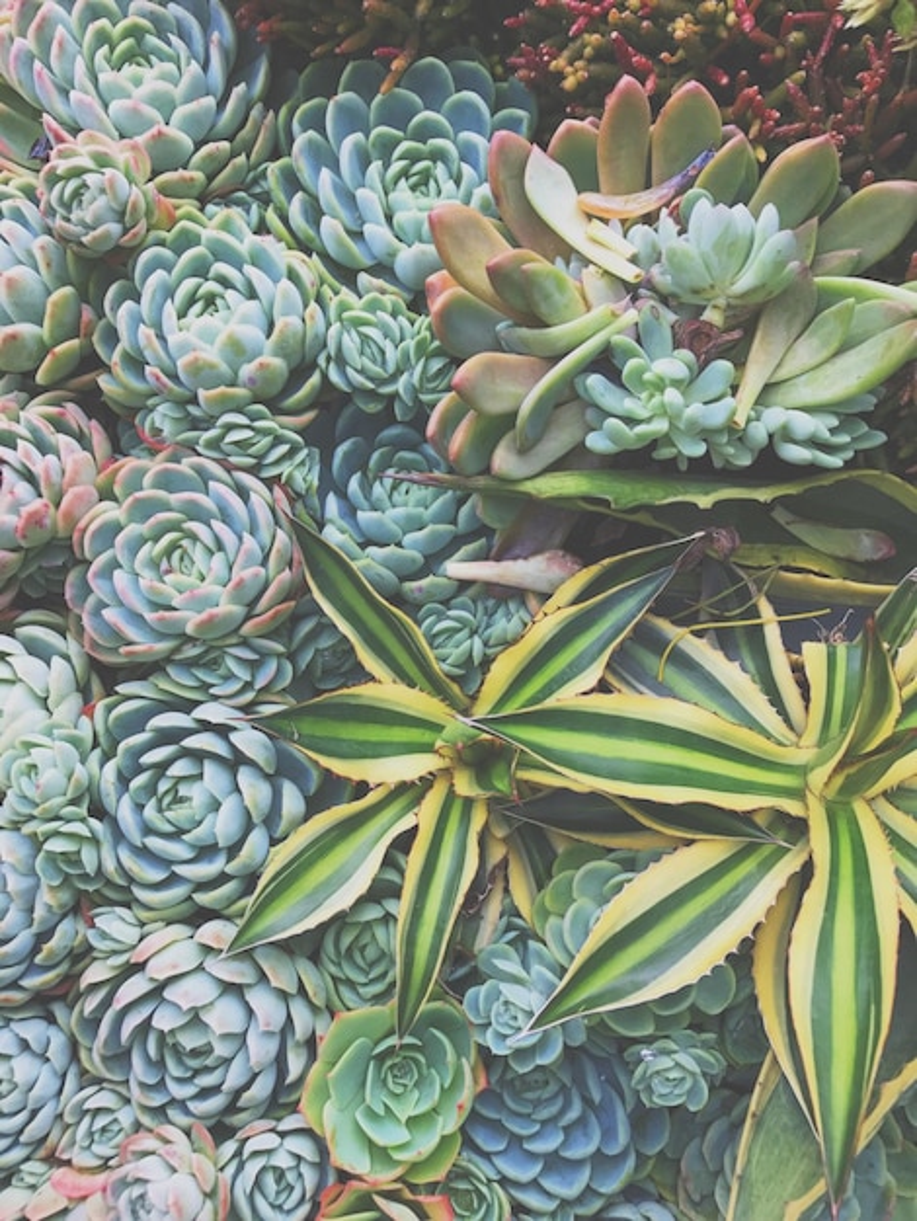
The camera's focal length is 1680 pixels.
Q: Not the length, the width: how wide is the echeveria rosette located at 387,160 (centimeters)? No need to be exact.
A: around 11 cm
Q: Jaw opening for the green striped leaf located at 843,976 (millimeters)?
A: around 42 mm
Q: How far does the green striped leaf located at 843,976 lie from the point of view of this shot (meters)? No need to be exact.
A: around 0.67 m
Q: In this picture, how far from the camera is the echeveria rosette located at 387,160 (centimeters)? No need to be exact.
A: around 78 cm
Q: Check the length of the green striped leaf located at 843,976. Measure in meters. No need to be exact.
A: around 0.16 m
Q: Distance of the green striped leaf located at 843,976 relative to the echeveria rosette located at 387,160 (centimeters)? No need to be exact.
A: around 42 cm
